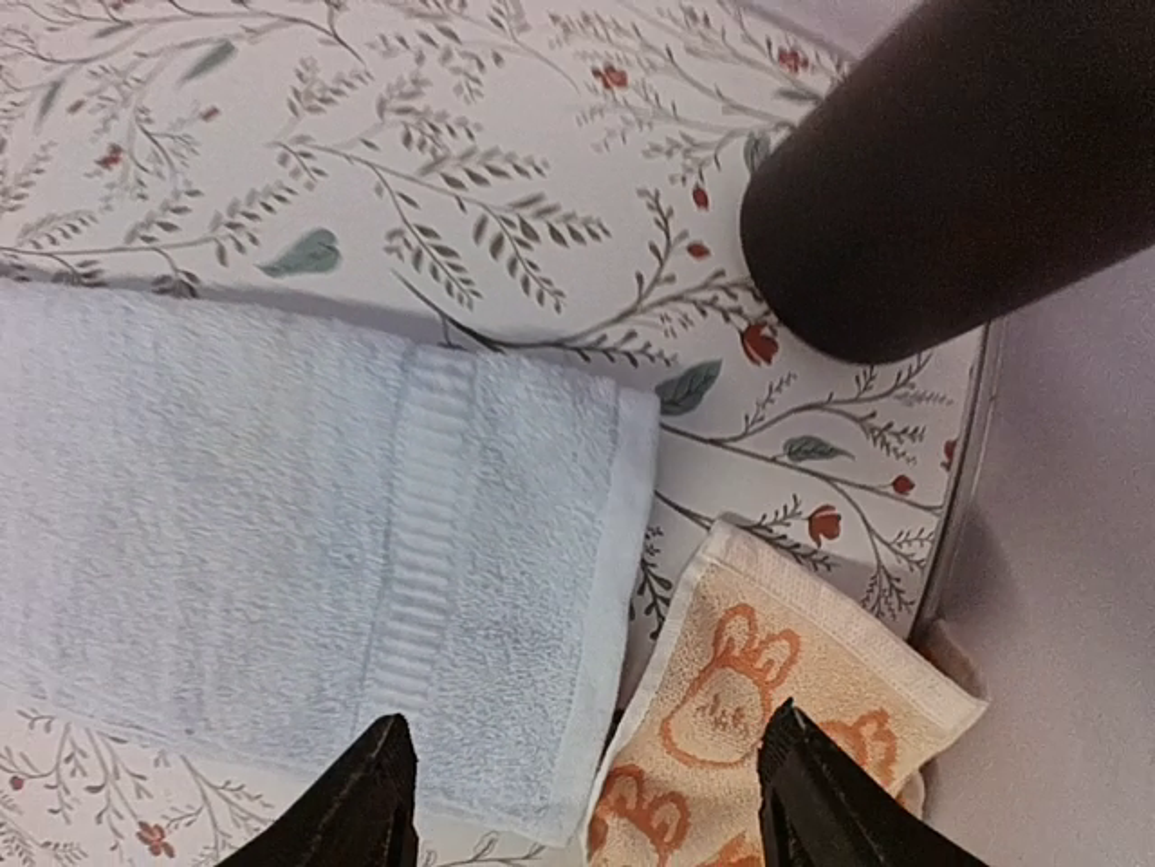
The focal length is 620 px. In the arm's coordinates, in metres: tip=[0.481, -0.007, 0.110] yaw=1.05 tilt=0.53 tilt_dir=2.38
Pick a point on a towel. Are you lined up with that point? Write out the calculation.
Towel: pixel (286, 531)
Going straight down, the gripper lands at: (541, 607)
Offset right in the picture ~ -0.090 m
Offset up in the picture ~ 0.026 m
Picture right, in the arm's axes = (cos(yaw), sin(yaw)) = (cos(1.05), sin(1.05)) = (0.498, 0.867)
Picture up, in the arm's axes = (-sin(yaw), cos(yaw)) = (-0.867, 0.498)
Move = offset right * picture right + offset up * picture up = -0.090 * (0.498, 0.867) + 0.026 * (-0.867, 0.498) = (-0.067, -0.065) m
Target = tip + move = (0.481, -0.007) + (-0.067, -0.065) = (0.414, -0.072) m
Distance to move = sqrt((-0.067)**2 + (-0.065)**2) = 0.093 m
Lined up (within 0.02 m)? 0.093 >= 0.02, so no
